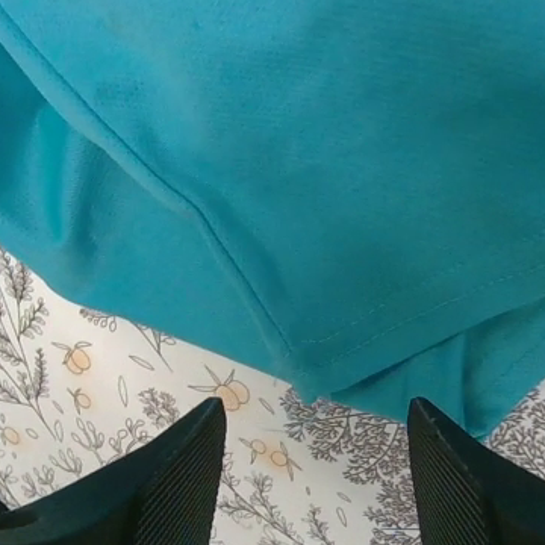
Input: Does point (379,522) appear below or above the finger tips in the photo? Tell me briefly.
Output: In the photo, point (379,522) is below the finger tips.
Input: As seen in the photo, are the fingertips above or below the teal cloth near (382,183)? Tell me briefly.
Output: In the photo, the fingertips are below the teal cloth near (382,183).
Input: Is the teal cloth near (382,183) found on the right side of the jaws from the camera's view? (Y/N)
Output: Y
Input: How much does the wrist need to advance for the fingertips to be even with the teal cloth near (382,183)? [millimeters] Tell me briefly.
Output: The approach depth from the fingertips to the teal cloth near (382,183) is about 43 millimeters.
